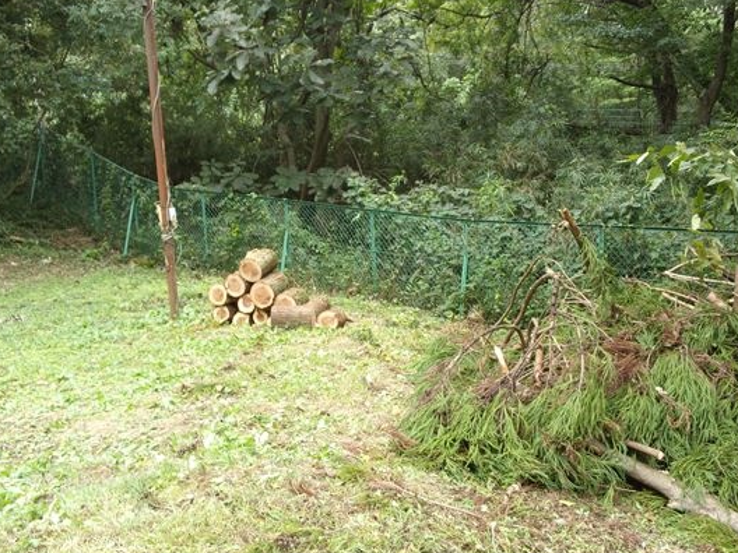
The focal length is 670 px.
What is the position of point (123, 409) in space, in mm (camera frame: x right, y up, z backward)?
(-1790, -977, -4944)

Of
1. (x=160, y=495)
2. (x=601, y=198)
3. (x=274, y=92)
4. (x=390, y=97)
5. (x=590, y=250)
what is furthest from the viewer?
(x=390, y=97)

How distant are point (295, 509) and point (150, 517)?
28.3 inches

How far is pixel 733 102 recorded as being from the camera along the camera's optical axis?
40.6ft

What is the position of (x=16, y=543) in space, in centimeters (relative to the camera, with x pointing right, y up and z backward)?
(-166, -126, -319)

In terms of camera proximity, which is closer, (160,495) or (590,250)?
(160,495)

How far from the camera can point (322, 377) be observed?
18.0ft

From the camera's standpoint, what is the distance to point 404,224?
8.00 meters

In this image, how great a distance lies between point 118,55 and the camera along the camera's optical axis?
11.3 meters

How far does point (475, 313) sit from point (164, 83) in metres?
8.13

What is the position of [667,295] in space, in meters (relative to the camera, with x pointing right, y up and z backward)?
(2.03, -0.13, -4.48)

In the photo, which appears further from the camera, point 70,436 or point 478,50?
point 478,50

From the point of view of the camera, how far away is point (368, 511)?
3388 millimetres

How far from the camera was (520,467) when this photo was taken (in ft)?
12.3

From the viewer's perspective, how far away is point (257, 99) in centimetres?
1134

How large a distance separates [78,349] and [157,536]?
12.5 ft

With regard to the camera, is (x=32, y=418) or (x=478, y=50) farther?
(x=478, y=50)

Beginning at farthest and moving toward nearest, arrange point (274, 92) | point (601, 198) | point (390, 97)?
point (390, 97)
point (274, 92)
point (601, 198)

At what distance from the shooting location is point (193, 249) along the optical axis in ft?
32.8

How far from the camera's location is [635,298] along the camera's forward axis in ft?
14.8

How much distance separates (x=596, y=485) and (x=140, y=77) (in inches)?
417

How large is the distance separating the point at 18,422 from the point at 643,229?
5622mm

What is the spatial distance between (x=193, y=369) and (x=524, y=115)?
777 centimetres
